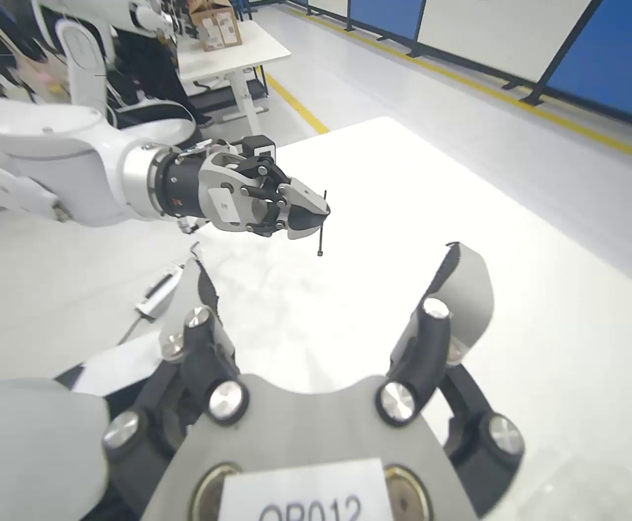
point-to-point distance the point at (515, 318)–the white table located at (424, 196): 9.9 inches
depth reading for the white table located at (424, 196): 17.4 inches
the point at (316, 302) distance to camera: 13.6 inches
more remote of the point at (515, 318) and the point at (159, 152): The point at (515, 318)
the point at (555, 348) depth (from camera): 11.3 inches
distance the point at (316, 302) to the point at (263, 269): 4.4 inches
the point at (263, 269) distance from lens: 15.1 inches
